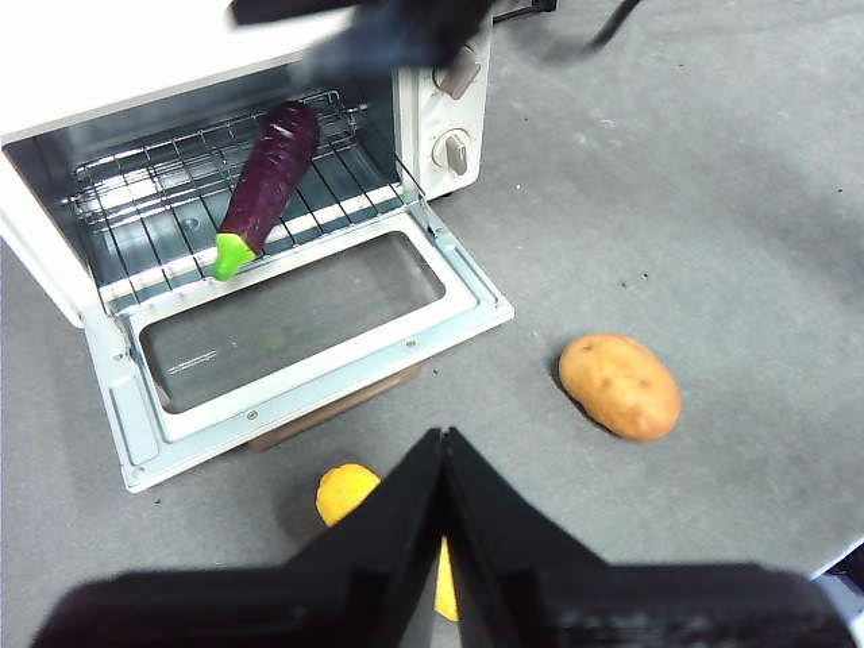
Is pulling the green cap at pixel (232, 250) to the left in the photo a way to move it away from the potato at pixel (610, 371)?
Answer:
yes
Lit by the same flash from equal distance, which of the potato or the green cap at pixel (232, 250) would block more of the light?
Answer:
the potato
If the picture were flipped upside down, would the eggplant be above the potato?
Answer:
no
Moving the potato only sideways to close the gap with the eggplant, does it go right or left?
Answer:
left
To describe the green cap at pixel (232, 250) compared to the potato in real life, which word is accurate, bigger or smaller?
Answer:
smaller
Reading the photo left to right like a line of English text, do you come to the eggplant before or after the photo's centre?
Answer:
before
